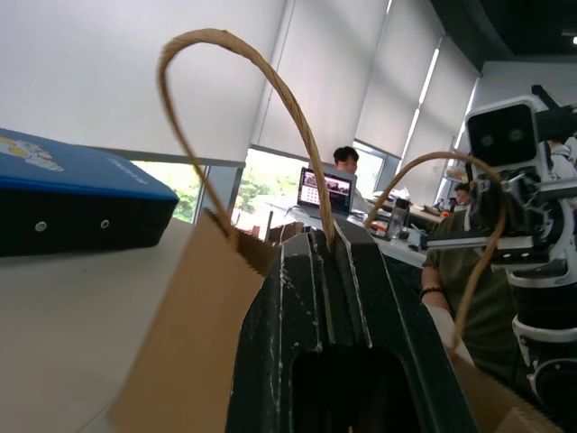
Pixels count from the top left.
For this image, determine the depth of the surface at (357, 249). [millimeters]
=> 72 millimeters, roughly.
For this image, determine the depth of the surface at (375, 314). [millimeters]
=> 61 millimeters, roughly.
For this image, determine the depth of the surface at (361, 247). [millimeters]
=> 73 millimeters, roughly.
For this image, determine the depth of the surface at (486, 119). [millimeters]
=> 252 millimeters, roughly.
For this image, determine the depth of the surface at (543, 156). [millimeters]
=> 243 millimeters, roughly.
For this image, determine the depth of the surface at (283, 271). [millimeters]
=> 70 millimeters, roughly.
